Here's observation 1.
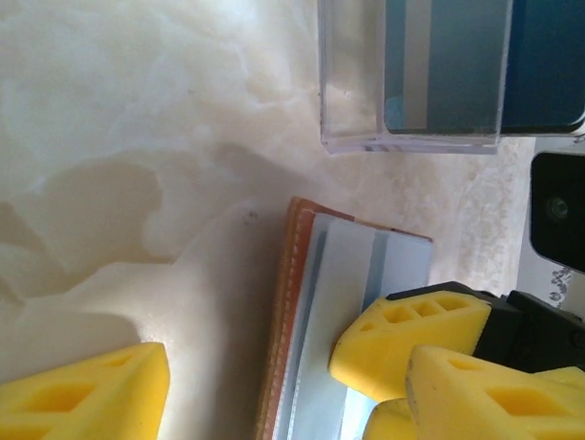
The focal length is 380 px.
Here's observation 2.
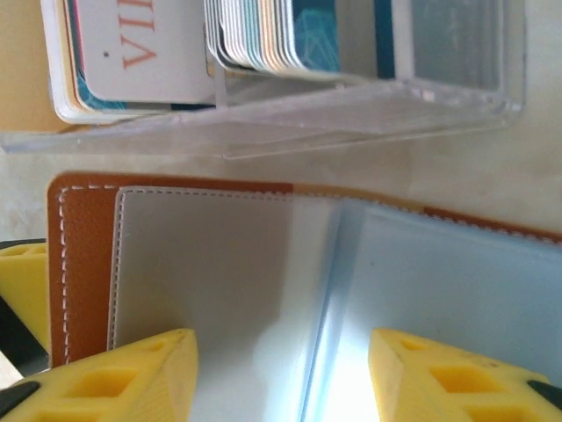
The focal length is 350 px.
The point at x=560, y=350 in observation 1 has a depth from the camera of 133 mm.
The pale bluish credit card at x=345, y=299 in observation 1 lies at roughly 134 mm from the camera.
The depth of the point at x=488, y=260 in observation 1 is 385 mm.
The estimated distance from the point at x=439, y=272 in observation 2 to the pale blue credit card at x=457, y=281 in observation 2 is 4 mm.
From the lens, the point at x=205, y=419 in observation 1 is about 114 mm away.
